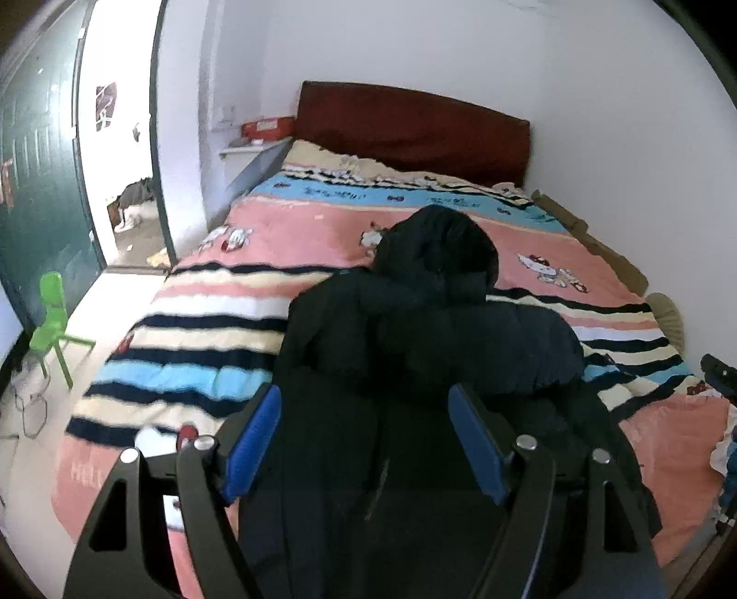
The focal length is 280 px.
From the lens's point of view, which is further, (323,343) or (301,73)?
(301,73)

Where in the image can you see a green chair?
(50, 317)

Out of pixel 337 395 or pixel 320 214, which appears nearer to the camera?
pixel 337 395

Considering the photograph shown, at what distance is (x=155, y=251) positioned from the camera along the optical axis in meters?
1.550

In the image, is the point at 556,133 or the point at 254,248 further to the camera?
the point at 556,133

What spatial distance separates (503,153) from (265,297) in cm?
170.9

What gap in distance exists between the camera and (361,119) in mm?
1344

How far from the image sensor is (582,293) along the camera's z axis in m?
0.707

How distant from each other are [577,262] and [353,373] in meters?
1.039

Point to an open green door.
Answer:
(41, 184)

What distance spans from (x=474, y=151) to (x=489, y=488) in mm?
1816

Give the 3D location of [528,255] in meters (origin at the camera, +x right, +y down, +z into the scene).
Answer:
(0.580, -0.195, 0.876)

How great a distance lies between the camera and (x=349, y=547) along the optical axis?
16.8cm

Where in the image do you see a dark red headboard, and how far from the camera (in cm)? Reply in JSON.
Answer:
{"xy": [414, 124], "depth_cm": 135.8}

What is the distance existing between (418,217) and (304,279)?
0.286 metres

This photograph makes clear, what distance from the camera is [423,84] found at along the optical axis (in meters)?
1.286

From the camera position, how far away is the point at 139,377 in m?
0.328

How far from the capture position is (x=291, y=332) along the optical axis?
0.377 meters

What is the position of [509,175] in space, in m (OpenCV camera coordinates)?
(0.936, -0.873, 1.512)

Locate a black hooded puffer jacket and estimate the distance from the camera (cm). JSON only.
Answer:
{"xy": [414, 332], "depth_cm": 34.5}

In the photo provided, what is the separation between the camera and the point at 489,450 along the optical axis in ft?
0.226
